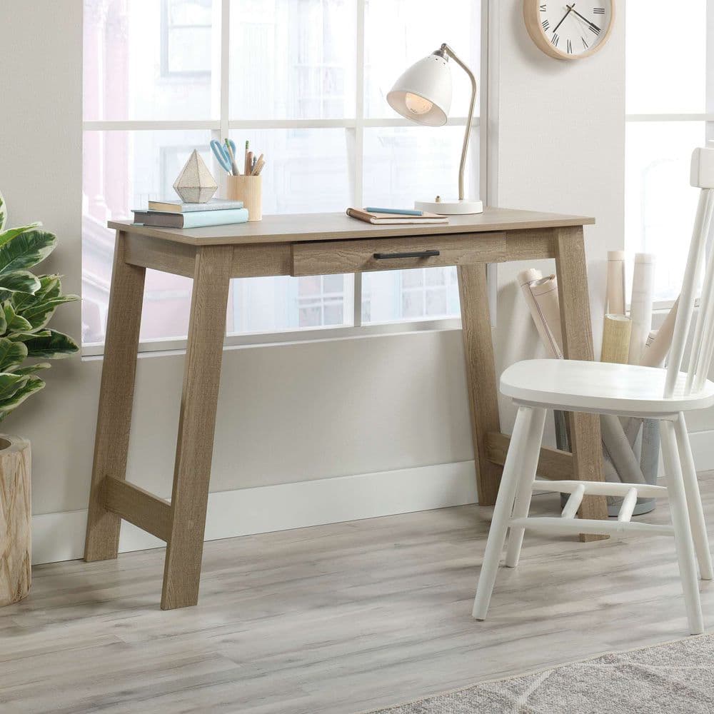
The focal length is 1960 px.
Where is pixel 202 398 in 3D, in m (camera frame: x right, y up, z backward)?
(-0.34, -0.09, -4.33)

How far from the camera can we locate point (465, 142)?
5.37 m

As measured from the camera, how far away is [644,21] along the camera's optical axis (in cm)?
637

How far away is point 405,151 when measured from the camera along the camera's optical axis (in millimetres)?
5704

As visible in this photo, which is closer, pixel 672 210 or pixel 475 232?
pixel 475 232

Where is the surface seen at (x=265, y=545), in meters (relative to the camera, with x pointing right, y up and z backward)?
(-0.25, -0.50, -5.24)

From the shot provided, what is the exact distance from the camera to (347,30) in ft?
17.9

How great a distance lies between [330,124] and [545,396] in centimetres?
159

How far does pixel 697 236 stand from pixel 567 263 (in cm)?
114

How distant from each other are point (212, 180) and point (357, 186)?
0.98 m

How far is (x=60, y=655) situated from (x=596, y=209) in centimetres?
271

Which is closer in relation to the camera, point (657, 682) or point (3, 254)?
point (657, 682)

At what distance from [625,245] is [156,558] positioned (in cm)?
211

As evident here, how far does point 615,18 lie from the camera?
5.92m

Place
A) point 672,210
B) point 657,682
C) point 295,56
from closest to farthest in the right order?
point 657,682 < point 295,56 < point 672,210

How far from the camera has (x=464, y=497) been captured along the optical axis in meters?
5.92

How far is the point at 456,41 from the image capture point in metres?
5.76

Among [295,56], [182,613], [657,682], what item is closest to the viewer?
[657,682]

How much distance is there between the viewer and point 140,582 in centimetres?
474

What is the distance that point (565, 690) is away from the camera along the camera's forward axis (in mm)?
3655

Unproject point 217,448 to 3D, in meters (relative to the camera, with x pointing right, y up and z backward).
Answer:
(-0.38, -0.25, -5.29)

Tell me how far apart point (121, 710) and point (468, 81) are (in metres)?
2.80
